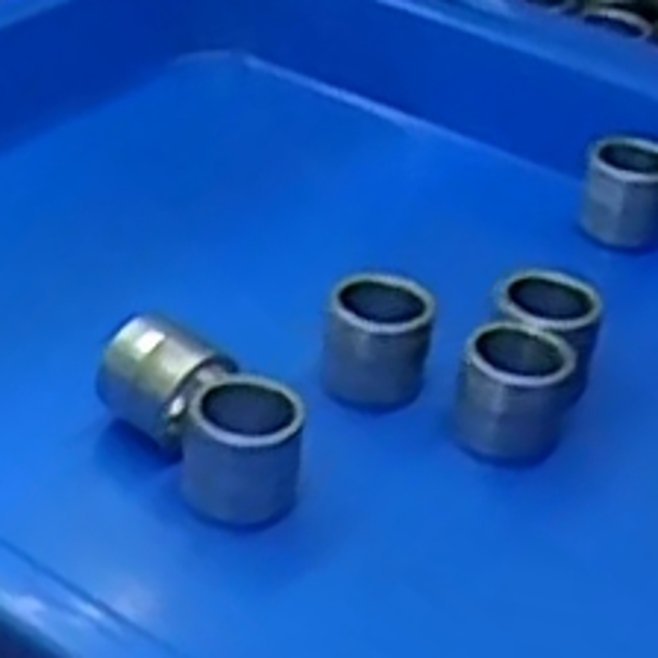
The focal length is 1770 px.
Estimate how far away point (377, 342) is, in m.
0.421
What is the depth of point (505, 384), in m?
0.402
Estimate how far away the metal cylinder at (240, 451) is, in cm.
39.1
